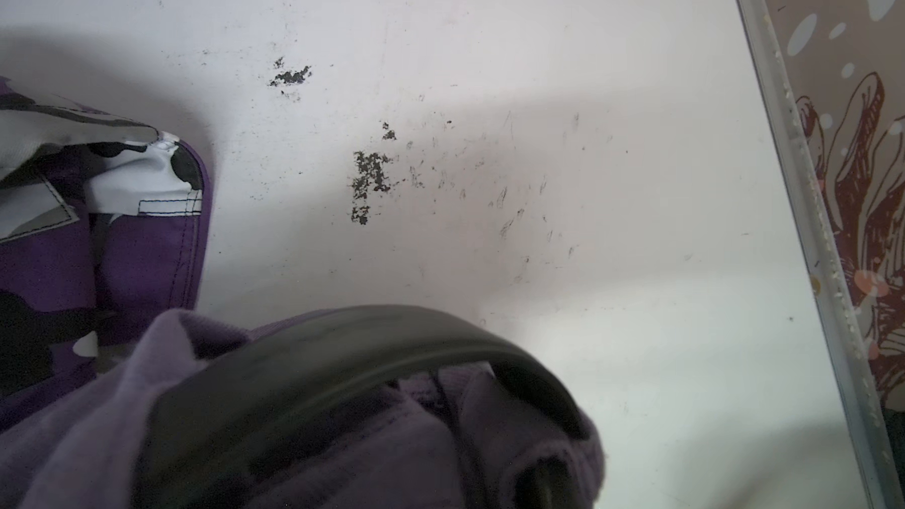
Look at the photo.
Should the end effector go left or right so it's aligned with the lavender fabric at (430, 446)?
left
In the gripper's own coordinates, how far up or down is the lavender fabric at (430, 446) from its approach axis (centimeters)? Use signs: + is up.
2
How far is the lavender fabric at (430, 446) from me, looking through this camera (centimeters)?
7
